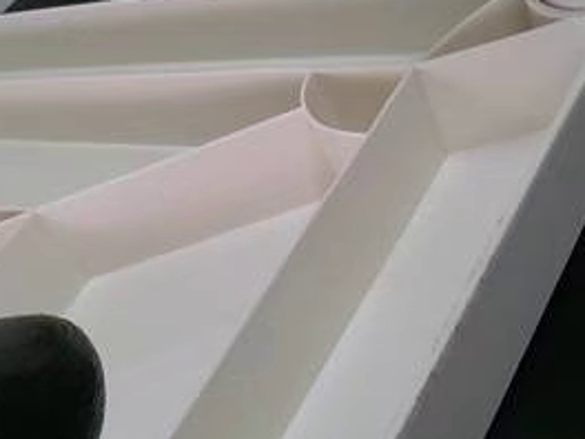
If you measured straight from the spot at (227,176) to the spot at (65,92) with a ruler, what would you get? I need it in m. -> Approximately 0.096 m.
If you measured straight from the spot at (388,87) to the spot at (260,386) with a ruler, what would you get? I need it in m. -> Approximately 0.072 m.
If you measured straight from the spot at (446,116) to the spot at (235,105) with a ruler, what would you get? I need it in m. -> Approximately 0.064 m.
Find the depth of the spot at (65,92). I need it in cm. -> 27.2 cm.
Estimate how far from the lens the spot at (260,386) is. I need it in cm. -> 14.8 cm or so.
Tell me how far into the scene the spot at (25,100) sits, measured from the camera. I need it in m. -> Roughly 0.286 m from the viewpoint.
